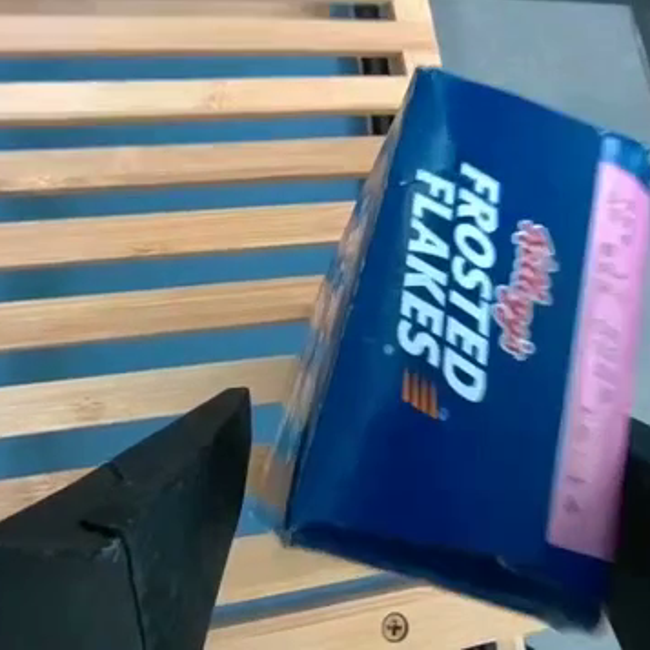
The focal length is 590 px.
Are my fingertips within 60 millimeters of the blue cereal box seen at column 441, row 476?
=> Yes.
